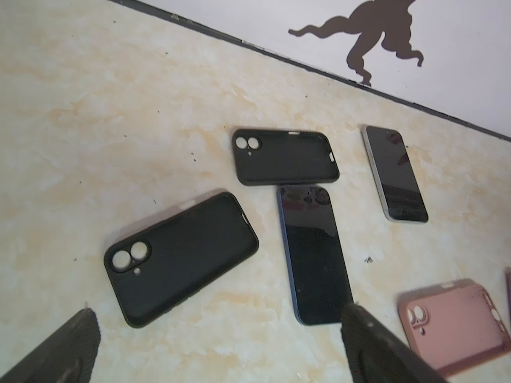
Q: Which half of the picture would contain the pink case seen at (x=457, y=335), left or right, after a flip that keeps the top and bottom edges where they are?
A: left
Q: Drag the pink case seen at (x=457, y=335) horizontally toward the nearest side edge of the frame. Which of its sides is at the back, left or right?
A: left
